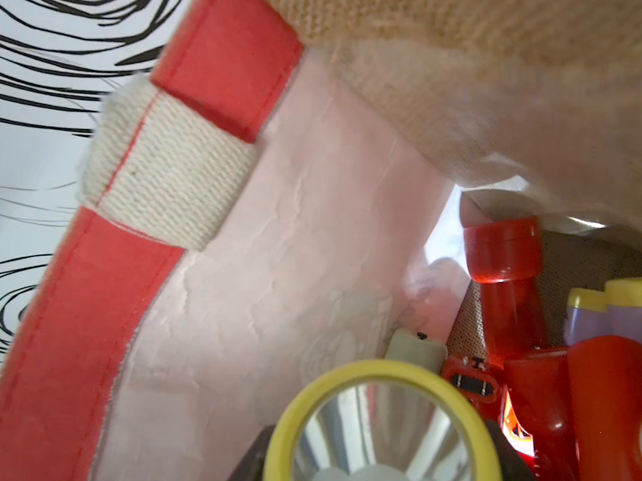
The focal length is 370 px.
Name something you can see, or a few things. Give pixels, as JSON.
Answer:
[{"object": "yellow-headed flashlight", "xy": [380, 470]}]

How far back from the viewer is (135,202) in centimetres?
11.4

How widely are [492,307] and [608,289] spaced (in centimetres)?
6.4

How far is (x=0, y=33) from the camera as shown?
0.956ft

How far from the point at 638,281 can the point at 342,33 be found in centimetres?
15.4

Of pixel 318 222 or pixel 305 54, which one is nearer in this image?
pixel 305 54

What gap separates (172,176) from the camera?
0.368 ft

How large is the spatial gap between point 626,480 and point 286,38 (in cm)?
16.2

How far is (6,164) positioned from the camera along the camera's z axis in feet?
1.251

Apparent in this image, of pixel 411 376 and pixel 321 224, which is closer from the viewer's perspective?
pixel 411 376

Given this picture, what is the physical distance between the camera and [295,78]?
0.364ft

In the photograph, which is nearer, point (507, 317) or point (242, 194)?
point (242, 194)

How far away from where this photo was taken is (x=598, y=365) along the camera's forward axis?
128mm

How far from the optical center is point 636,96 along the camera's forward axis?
0.179 ft

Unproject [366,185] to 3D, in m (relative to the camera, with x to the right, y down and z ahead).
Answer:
(0.020, -0.022, 0.156)

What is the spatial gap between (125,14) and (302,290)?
9.95 inches

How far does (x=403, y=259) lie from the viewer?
0.678 feet

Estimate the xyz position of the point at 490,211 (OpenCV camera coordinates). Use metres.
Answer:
(0.101, -0.016, 0.208)
